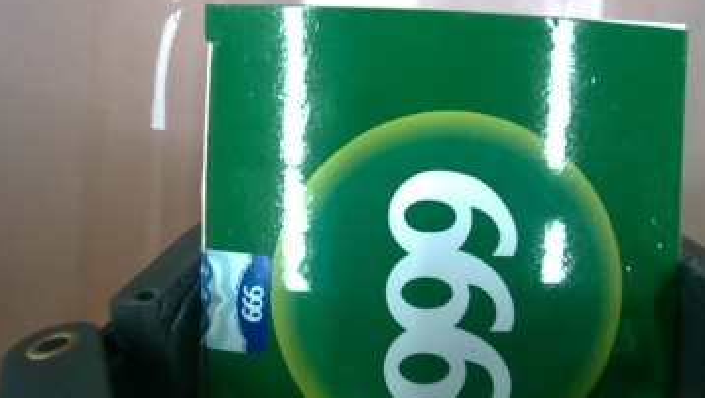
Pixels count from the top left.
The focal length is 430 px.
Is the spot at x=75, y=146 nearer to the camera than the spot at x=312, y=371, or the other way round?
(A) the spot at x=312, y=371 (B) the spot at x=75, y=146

A

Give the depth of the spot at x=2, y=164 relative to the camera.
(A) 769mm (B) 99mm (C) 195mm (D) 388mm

C

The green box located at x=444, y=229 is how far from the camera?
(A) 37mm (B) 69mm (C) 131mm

B

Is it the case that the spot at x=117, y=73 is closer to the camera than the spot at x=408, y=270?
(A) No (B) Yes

A

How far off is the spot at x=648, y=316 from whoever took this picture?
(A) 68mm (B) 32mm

A

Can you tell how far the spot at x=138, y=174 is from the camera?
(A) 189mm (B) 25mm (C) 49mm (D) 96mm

A

